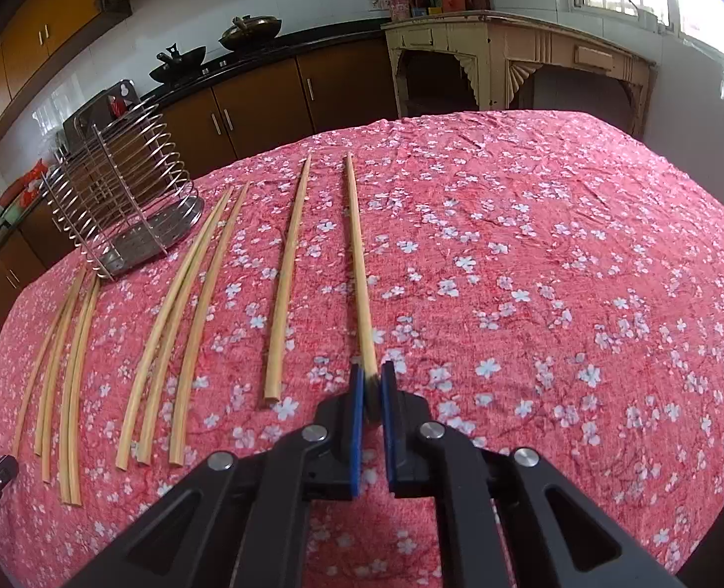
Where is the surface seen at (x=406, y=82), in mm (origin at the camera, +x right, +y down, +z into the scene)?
(182, -904, 1065)

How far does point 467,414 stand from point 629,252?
0.166 meters

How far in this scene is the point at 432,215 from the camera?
198mm

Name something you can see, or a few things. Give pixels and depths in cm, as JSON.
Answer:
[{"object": "cream wooden side table", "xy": [512, 60], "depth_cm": 47.5}]

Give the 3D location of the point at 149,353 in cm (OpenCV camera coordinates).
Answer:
(-13.1, 3.6, 15.2)

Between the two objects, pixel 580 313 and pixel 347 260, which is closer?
pixel 580 313

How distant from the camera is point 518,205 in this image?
0.194m

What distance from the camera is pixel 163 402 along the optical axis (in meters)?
0.133

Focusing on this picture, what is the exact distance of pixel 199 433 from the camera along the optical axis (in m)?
0.119

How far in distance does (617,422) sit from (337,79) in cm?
140.4

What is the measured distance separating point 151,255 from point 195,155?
1213 mm

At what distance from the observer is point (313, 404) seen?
0.124m

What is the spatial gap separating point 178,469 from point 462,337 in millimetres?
150

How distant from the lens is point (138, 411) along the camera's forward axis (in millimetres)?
130

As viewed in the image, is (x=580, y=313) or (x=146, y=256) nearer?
(x=580, y=313)

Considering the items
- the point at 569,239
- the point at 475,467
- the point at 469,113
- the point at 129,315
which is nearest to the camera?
the point at 475,467

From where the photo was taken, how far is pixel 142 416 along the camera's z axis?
5.05 inches

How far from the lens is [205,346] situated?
154 mm
